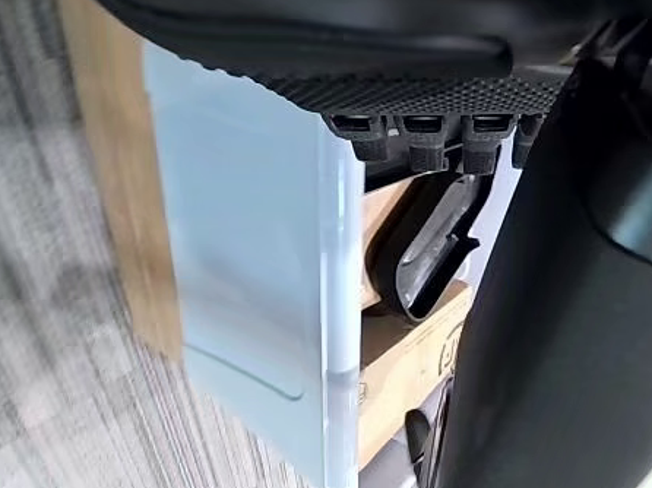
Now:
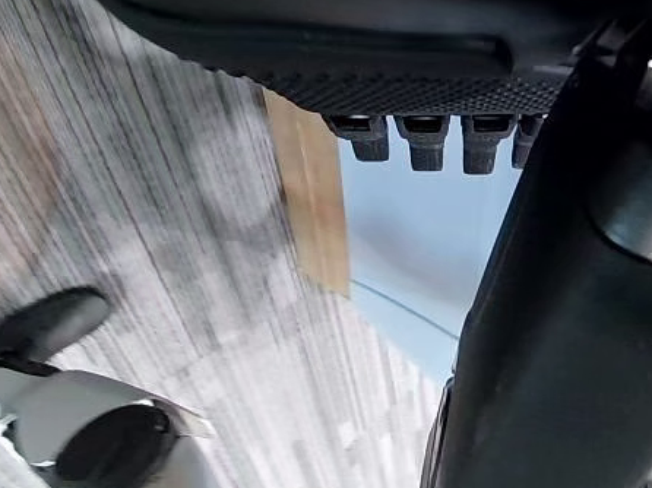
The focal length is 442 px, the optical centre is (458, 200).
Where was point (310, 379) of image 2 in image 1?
[151, 461]
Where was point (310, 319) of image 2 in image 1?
[150, 390]
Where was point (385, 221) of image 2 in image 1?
[213, 278]
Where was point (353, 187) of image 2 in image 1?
[181, 243]
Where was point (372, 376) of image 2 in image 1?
[233, 449]
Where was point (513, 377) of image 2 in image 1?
on the gripper
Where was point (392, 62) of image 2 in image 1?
on the gripper
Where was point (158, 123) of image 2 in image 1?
out of view
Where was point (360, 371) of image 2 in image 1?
[217, 446]
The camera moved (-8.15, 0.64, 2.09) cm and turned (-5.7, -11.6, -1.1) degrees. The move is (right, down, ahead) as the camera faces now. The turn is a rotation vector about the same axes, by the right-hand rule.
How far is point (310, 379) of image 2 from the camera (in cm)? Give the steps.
In image 1: (151, 461)
Lens distortion: small
Corrected for the turn = (151, 461) rotated by (5.7, 11.6, 1.1) degrees = (276, 377)
Shift in x = 276 - 310 = -34 px
Pixels from centre = 276 - 458 = -182 px
Depth = (focal length × move right - pixels from centre × move ahead) / shift = (442 × (-8.15) - (-182) × 2.09) / (-34) = (-3602.3 - (-380.38)) / (-34) = -3221.92 / (-34) = 94.8 cm
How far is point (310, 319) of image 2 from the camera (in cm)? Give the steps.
In image 1: (150, 390)
Lens distortion: small
Corrected for the turn = (150, 390) rotated by (5.7, 11.6, 1.1) degrees = (273, 319)
Shift in x = 273 - 310 = -37 px
Pixels from centre = 273 - 458 = -185 px
Depth = (focal length × move right - pixels from centre × move ahead) / shift = (442 × (-8.15) - (-185) × 2.09) / (-37) = (-3602.3 - (-386.65)) / (-37) = -3215.65 / (-37) = 86.9 cm
